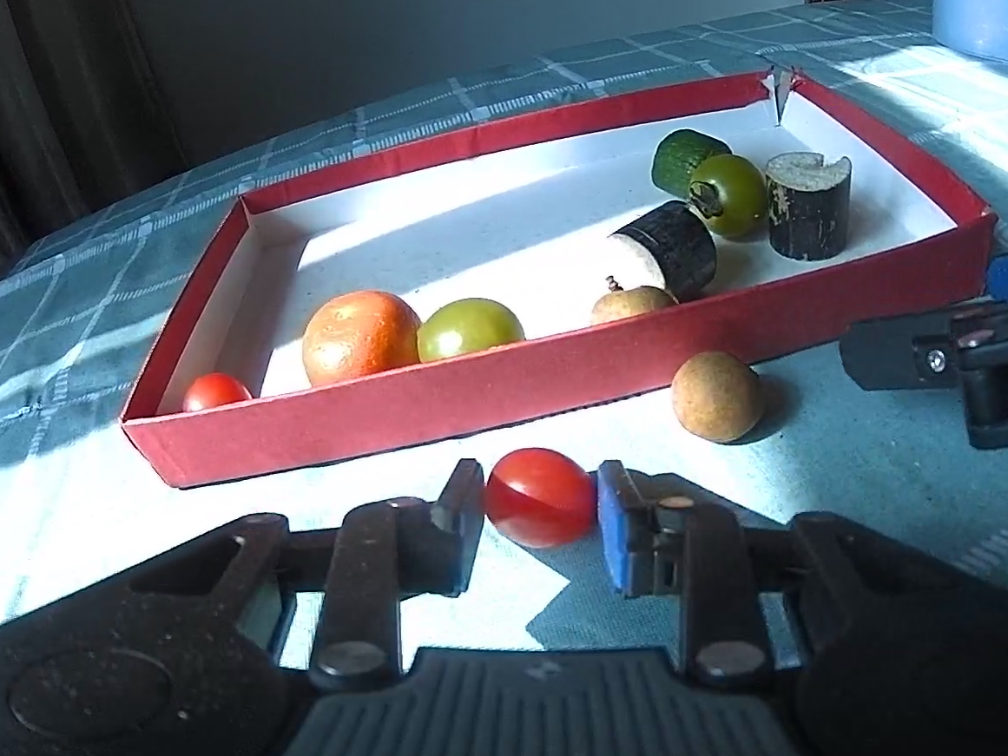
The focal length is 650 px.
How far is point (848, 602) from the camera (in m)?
0.066
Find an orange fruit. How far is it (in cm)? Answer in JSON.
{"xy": [359, 331], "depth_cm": 20.1}
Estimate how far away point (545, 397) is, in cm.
19.5
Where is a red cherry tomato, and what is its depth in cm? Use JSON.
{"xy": [538, 496], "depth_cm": 14.0}
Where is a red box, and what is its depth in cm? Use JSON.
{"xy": [301, 241], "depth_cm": 33.9}
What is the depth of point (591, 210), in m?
0.305
